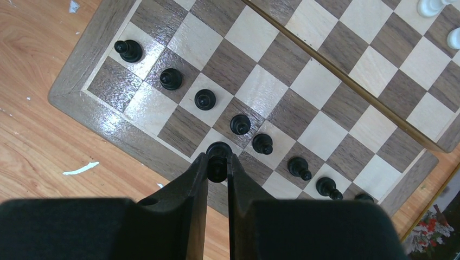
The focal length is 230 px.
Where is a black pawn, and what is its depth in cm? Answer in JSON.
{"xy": [128, 48], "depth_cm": 15.3}
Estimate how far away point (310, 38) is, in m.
0.172
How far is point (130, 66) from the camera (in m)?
0.170
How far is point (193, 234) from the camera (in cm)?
7.8
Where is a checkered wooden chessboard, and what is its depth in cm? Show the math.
Pixel: (208, 38)
Edge pixels: (117, 32), (390, 214)
Apparent size = sqrt((390 - 117)^2 + (214 - 32)^2) = 328 px
True size ≈ 26.5 cm
Distance from the camera = focal length * true size / apparent size = 230 * 26.5 / 328 = 18.6 cm
